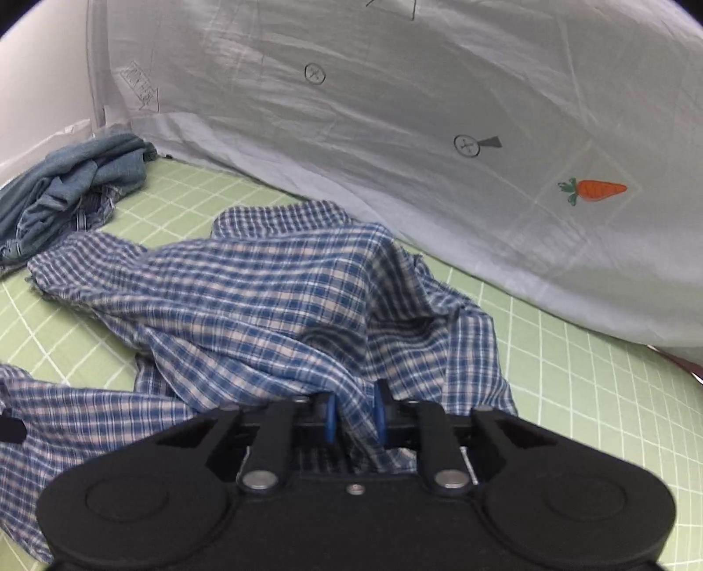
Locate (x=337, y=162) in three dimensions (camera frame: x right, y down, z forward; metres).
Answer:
(-0.026, -0.178, 0.386)

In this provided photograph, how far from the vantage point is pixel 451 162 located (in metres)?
0.324

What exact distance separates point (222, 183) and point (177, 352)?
0.322 metres

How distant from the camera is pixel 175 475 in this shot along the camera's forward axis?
0.169 ft

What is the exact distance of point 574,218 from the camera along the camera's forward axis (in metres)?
0.294

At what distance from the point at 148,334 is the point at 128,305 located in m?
0.030

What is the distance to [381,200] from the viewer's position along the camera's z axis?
1.283 ft

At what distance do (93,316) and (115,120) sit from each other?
21.59 inches

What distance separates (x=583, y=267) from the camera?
31.8 cm

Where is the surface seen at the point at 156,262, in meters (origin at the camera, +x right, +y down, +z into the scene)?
(-0.155, -0.031, 0.216)

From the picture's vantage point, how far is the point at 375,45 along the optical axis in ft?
0.842

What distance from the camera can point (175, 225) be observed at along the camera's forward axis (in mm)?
328

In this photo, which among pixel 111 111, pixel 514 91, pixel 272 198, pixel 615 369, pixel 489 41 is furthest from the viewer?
pixel 111 111

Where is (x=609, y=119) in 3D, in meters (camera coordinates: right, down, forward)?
(0.228, -0.167, 0.196)

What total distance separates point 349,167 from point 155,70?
0.438m

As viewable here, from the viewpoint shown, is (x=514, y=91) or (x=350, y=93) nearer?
(x=514, y=91)

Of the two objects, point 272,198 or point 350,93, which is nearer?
point 350,93

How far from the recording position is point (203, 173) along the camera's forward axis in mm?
429

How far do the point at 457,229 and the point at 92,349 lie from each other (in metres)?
0.395

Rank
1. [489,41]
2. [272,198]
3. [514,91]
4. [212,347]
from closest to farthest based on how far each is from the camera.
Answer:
[212,347] < [489,41] < [514,91] < [272,198]

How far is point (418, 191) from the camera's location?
0.368m

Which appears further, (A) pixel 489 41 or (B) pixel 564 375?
(B) pixel 564 375

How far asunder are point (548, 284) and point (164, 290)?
0.386m
